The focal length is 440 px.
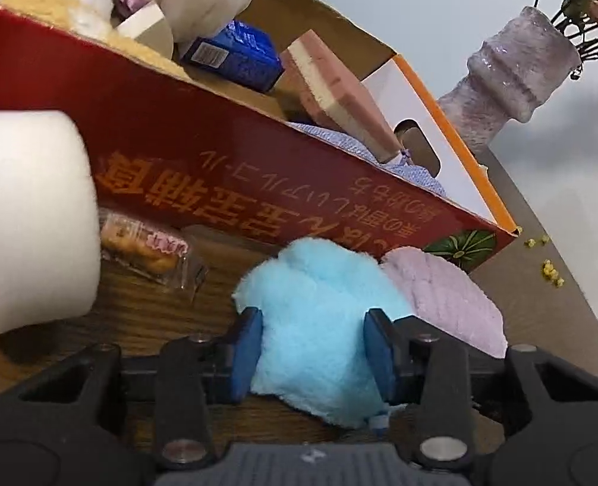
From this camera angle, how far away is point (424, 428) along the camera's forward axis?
0.219 ft

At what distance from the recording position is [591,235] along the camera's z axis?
2.108 ft

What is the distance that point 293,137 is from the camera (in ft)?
0.50

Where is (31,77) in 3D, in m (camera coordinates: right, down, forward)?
(-0.081, -0.048, 0.109)

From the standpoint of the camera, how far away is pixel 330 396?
152 mm

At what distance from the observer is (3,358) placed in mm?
108

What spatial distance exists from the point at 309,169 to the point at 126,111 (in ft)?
0.23

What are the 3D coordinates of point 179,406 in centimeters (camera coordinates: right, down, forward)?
(-2.2, 3.0, 7.5)

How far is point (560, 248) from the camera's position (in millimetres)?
687

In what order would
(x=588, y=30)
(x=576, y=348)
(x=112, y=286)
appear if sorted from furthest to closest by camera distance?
(x=588, y=30) → (x=576, y=348) → (x=112, y=286)

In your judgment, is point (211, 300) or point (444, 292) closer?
point (211, 300)

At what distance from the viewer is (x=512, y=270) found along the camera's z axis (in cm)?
44.2

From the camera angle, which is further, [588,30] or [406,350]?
[588,30]

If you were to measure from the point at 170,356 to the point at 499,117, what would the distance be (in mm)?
644

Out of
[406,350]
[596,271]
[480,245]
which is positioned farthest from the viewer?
[596,271]

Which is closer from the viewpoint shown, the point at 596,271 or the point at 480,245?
the point at 480,245

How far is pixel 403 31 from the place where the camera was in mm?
1110

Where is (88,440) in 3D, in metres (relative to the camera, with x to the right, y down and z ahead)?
(-0.033, 0.031, 0.059)

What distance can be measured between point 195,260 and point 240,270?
0.076 feet

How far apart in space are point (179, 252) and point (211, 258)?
2.9 cm

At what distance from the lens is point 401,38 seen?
1109mm

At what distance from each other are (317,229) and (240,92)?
14.1 cm

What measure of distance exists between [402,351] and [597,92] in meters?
0.81
